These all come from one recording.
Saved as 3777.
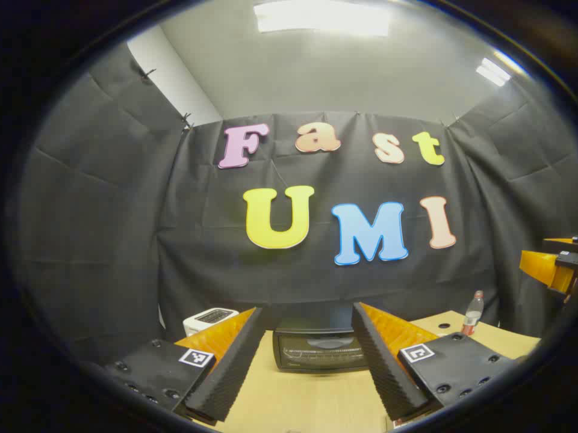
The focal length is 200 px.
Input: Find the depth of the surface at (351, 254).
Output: roughly 83.2 cm
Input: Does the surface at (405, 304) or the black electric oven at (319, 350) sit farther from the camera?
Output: the surface at (405, 304)
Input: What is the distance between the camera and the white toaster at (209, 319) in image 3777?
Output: roughly 56.7 cm
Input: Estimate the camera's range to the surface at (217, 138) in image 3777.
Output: roughly 115.0 cm
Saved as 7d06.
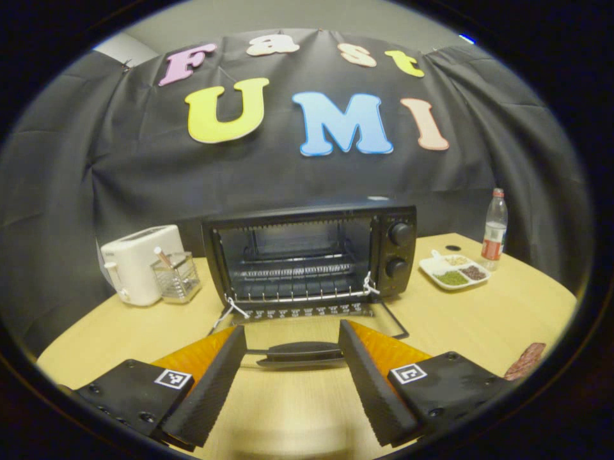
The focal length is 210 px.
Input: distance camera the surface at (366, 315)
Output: roughly 32.9 cm
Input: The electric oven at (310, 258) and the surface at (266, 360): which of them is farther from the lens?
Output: the electric oven at (310, 258)
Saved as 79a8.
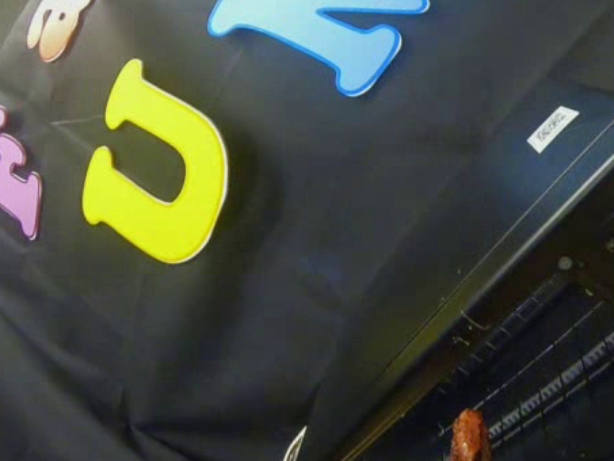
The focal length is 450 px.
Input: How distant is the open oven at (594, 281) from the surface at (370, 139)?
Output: roughly 46.8 cm
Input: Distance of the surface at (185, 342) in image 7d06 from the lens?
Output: roughly 26.0 cm
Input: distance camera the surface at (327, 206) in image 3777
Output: roughly 92.7 cm
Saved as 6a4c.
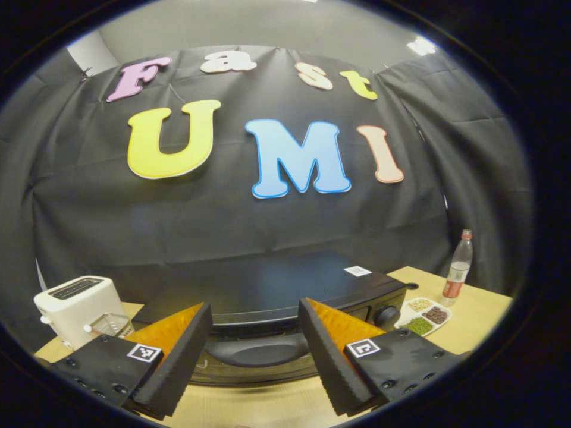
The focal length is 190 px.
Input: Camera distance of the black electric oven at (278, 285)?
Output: roughly 26.2 cm
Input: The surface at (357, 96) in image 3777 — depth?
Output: roughly 201.9 cm
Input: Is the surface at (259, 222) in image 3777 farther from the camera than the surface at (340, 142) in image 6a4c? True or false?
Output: true
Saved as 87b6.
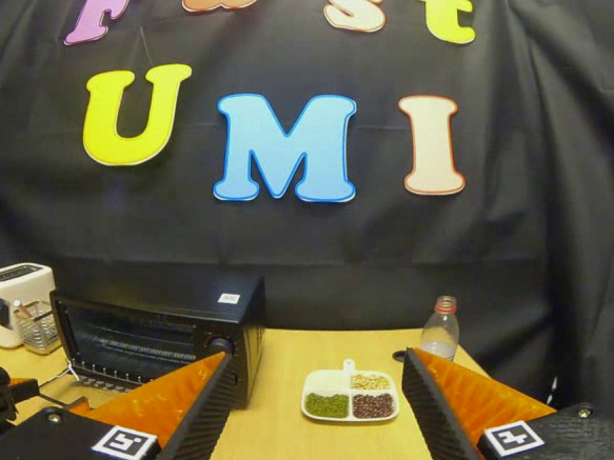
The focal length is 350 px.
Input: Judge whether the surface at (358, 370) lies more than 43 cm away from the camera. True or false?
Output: true
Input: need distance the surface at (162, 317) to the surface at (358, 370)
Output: roughly 38.1 cm
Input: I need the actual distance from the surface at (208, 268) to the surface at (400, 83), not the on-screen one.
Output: roughly 74.7 cm
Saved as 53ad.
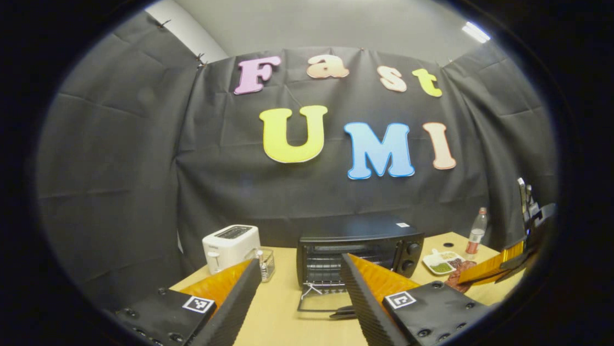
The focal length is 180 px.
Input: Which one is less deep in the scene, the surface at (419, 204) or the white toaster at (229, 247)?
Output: the white toaster at (229, 247)
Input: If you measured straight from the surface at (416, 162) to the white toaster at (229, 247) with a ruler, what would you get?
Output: roughly 95.4 cm
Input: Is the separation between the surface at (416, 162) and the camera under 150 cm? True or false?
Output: true
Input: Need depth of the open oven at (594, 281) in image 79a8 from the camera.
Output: roughly 12.9 cm
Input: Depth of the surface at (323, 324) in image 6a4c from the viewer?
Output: roughly 10.3 cm
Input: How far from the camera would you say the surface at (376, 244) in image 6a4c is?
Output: roughly 66.5 cm
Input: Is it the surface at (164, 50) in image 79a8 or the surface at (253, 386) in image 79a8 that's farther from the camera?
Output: the surface at (253, 386) in image 79a8
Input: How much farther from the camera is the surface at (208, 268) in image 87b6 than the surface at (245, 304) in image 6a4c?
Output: 63.5 cm
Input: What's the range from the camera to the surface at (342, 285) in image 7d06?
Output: roughly 38.9 cm
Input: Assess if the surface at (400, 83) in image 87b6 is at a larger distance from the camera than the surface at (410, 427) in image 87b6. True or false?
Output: true
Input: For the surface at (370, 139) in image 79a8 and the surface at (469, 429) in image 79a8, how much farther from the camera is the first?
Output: roughly 45.9 cm
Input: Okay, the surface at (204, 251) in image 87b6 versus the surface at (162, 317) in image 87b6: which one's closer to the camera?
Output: the surface at (162, 317) in image 87b6
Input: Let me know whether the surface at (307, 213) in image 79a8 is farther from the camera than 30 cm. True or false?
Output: true
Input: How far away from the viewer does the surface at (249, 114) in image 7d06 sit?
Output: roughly 62.7 cm
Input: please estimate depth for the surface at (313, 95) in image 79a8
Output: roughly 57.4 cm
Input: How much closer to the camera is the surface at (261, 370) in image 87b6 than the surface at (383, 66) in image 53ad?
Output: 33.2 cm
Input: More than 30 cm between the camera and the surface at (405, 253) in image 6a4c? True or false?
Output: true
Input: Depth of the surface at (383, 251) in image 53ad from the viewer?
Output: roughly 51.0 cm
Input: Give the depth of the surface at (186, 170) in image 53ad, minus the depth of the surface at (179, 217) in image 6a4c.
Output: 32.2 cm
